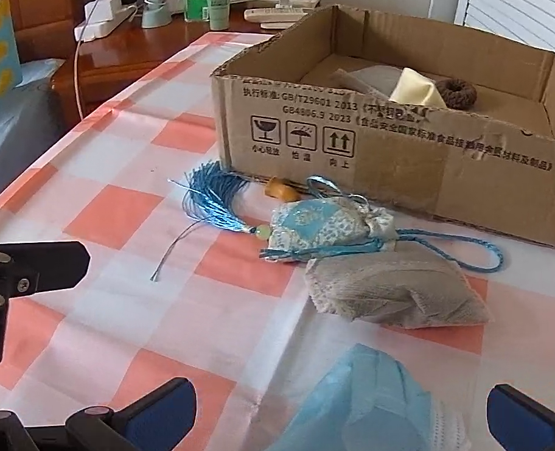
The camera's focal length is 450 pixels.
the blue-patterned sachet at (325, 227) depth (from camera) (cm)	25.4
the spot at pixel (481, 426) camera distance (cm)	17.8
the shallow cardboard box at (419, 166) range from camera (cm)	26.5
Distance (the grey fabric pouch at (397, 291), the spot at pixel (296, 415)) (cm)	7.4
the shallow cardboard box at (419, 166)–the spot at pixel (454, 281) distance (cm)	8.1
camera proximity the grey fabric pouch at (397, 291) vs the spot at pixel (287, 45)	grey fabric pouch at (397, 291)
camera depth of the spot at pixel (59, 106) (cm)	71.7
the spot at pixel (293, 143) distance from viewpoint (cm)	29.0
